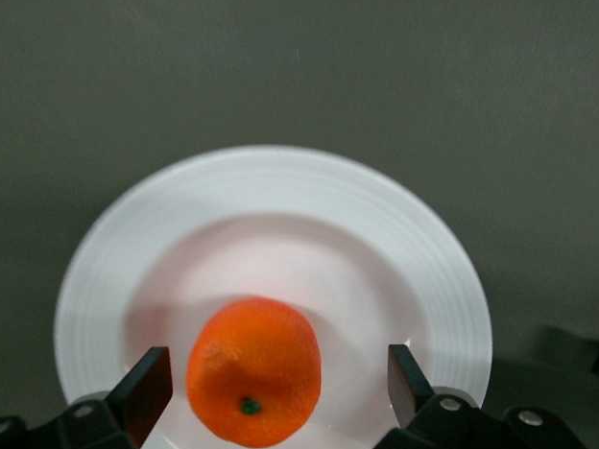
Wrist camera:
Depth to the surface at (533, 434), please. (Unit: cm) Roughly 8.9 cm
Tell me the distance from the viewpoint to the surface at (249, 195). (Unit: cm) Roughly 17.8 cm
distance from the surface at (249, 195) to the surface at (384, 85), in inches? Roughly 3.5 in
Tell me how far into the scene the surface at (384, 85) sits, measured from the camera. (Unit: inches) Roughly 7.4 in
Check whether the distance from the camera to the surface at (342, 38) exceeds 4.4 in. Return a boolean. True
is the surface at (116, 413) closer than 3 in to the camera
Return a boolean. False
